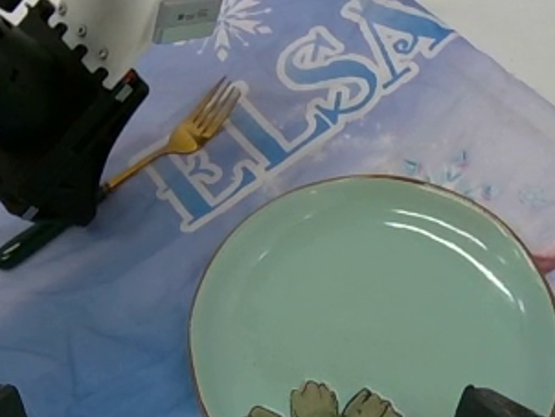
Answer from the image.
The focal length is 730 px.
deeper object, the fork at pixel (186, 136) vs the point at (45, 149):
the fork at pixel (186, 136)
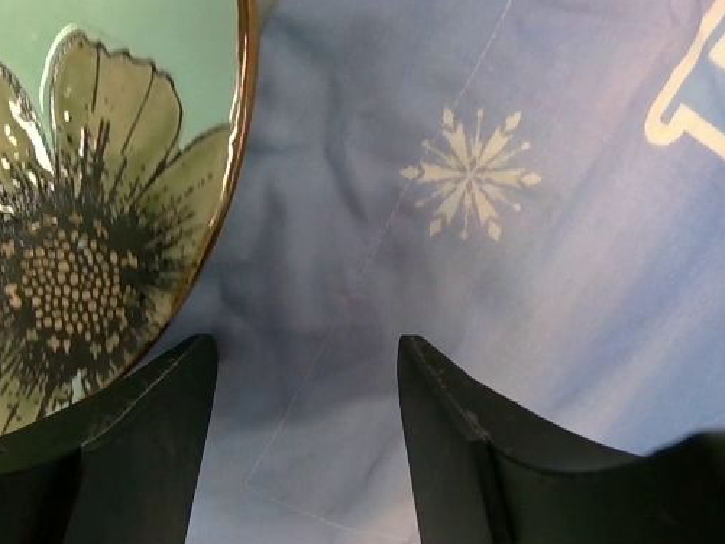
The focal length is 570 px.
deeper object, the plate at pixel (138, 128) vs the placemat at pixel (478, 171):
the placemat
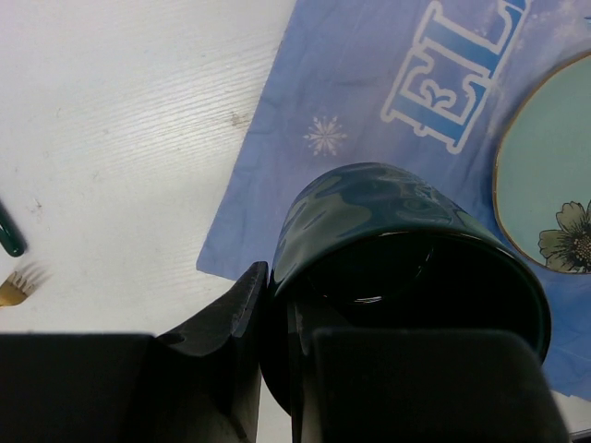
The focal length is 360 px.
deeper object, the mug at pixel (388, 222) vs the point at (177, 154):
the point at (177, 154)
